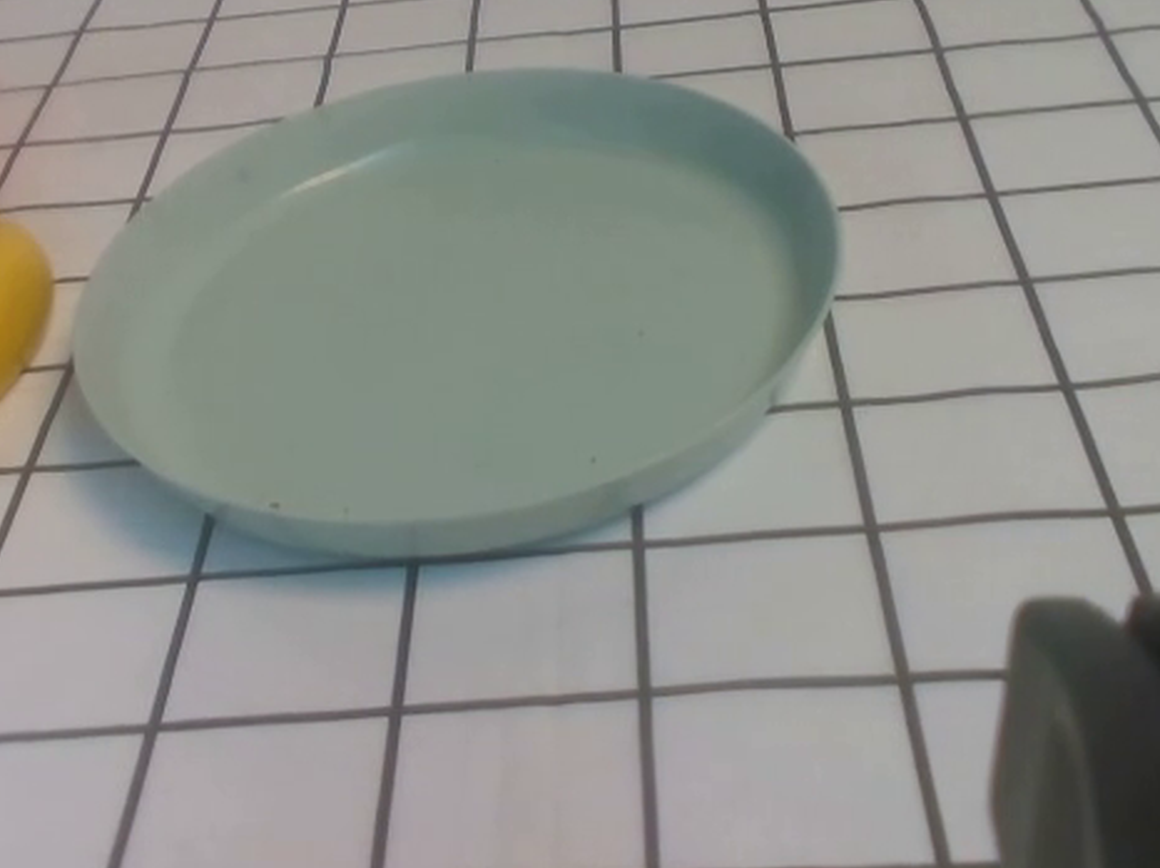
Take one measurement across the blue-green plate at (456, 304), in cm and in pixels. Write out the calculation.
Physical span ≈ 18.7 cm
Opposite edges: (79, 384), (841, 245)
Apparent span = √((841 - 79)² + (384 - 245)²) = 775 px
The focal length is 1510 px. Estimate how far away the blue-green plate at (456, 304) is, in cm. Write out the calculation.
Distance from the camera = focal length · physical span / apparent span = 1510 · 18.7 / 775 = 36.4 cm
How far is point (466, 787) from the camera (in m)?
0.280
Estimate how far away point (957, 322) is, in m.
0.363
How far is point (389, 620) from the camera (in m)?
0.315
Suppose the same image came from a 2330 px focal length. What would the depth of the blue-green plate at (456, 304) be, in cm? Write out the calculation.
Distance from the camera = focal length · physical span / apparent span = 2330 · 18.7 / 775 = 56.2 cm
